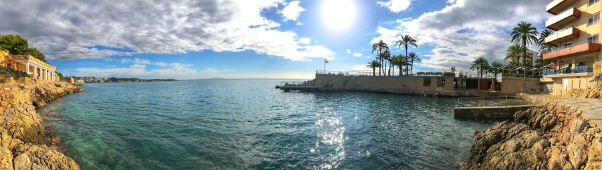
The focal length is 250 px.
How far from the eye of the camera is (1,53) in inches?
1654

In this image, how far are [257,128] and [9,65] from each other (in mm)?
56187

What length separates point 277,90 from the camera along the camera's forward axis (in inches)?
3076

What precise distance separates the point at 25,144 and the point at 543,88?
6446 centimetres

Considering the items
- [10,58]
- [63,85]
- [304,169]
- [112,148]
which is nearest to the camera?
[304,169]

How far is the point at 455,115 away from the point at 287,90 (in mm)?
49384

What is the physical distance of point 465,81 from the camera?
5744 cm

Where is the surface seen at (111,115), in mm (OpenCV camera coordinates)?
(-17922, 2876, 23344)

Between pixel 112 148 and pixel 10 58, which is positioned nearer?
pixel 112 148

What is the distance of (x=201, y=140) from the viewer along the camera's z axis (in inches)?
555

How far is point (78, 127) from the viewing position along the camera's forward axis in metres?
17.1

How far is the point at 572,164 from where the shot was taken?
21.8 ft

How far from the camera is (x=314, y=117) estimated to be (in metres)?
23.7

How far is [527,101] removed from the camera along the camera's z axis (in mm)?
34844

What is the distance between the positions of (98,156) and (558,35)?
5391cm

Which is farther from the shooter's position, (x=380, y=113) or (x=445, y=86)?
(x=445, y=86)

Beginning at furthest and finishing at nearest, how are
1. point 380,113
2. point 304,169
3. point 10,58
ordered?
point 10,58
point 380,113
point 304,169

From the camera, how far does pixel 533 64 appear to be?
64.0m

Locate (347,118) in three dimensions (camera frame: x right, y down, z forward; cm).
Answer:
(439, 313, 2334)

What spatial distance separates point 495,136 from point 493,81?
52.7m

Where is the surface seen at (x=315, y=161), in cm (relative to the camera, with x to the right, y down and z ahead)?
(65, 346, 1117)

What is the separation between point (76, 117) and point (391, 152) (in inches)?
1012

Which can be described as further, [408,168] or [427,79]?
[427,79]
